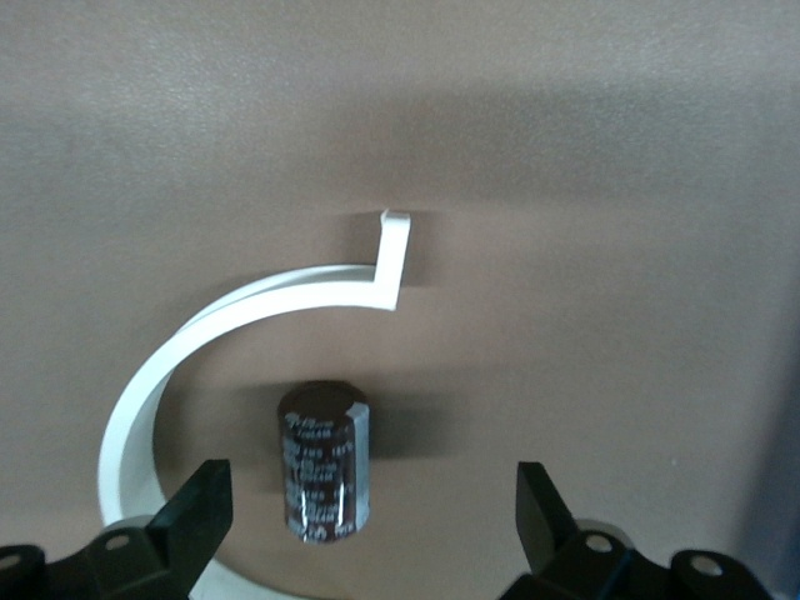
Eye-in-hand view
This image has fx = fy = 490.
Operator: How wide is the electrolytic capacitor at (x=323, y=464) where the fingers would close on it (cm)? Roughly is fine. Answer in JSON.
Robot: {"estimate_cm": 3}
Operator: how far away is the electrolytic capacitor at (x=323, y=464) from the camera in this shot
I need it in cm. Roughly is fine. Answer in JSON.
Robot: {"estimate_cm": 15}
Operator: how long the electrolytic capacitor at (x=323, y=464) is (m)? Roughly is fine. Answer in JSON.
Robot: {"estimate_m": 0.05}
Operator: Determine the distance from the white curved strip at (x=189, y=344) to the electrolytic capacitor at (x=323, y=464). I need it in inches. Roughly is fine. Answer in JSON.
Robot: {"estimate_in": 2}
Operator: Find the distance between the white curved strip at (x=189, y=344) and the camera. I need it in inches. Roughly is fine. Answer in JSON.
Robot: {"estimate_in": 5}
